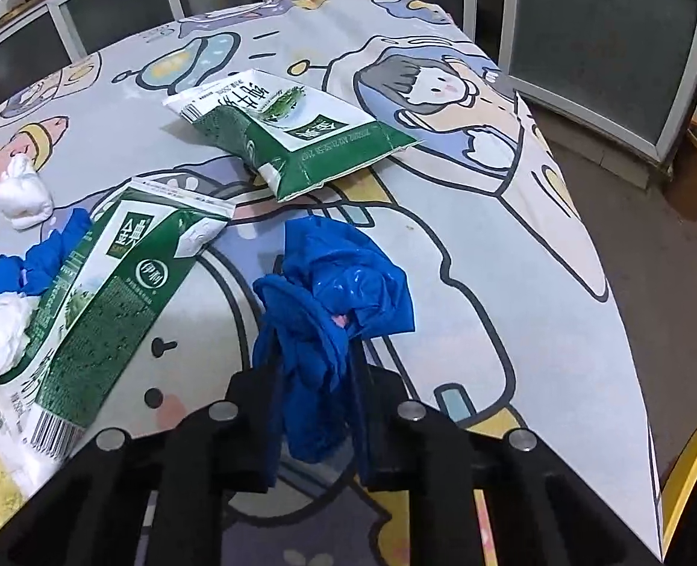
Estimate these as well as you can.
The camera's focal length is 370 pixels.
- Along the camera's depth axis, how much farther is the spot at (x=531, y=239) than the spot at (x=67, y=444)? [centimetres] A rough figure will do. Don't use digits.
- Six centimetres
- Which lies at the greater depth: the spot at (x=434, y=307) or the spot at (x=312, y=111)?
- The spot at (x=312, y=111)
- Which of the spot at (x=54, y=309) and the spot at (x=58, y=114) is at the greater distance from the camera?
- The spot at (x=58, y=114)
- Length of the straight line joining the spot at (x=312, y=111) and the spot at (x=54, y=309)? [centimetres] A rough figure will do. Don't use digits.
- Eighteen centimetres
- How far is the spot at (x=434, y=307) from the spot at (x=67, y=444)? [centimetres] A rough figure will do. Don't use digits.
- Seventeen centimetres
